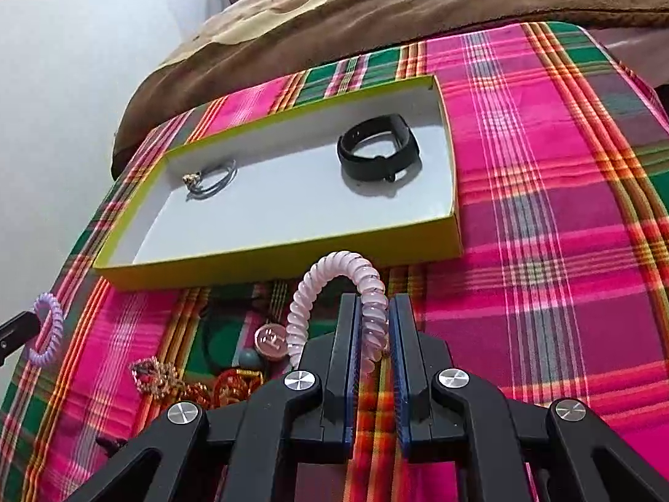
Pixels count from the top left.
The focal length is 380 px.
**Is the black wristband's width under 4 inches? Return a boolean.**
True

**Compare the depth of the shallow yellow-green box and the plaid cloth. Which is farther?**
shallow yellow-green box

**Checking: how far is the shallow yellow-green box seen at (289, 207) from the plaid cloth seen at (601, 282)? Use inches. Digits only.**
8.0

